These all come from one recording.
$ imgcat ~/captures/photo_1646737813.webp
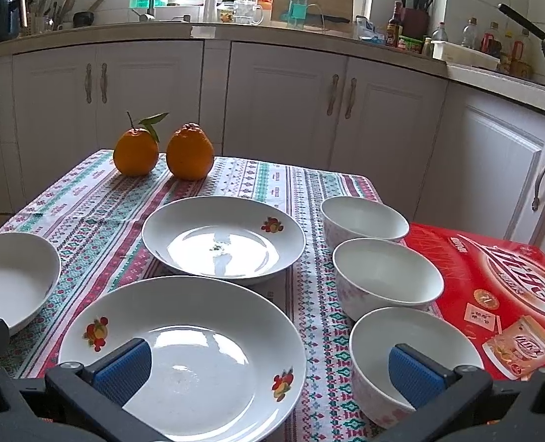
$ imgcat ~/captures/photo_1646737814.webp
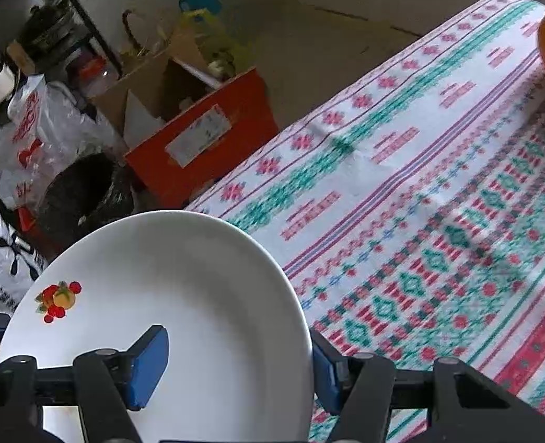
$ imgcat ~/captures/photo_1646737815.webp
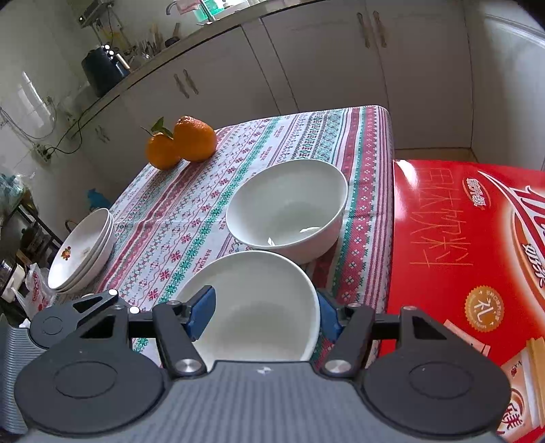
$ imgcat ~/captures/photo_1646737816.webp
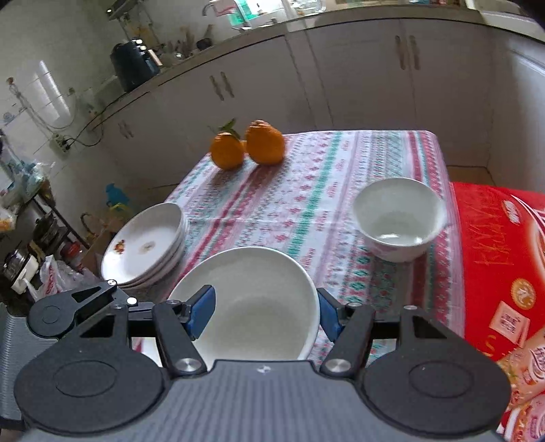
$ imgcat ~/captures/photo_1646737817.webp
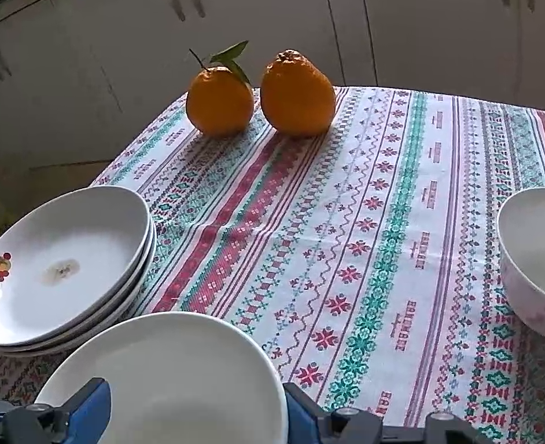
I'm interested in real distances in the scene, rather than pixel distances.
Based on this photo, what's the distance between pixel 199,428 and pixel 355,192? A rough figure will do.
around 28 cm

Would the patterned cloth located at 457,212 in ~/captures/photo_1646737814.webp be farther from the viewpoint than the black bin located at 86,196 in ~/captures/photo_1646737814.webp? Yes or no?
no

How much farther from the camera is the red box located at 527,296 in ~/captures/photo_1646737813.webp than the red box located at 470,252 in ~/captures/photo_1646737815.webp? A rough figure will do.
27 cm

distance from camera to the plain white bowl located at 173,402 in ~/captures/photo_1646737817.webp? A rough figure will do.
around 16 cm

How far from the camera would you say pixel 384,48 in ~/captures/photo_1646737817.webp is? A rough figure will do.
around 100 cm

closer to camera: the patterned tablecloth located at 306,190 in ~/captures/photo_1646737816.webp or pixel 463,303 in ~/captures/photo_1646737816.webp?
pixel 463,303 in ~/captures/photo_1646737816.webp

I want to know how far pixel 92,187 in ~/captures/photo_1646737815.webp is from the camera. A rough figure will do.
around 164 cm

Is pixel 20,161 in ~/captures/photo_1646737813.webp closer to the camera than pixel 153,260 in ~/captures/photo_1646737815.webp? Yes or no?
no

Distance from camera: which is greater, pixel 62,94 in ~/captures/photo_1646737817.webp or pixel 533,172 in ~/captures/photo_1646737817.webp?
pixel 62,94 in ~/captures/photo_1646737817.webp

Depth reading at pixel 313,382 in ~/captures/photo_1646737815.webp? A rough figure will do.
around 5 cm

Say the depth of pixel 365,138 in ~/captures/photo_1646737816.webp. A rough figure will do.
around 47 cm

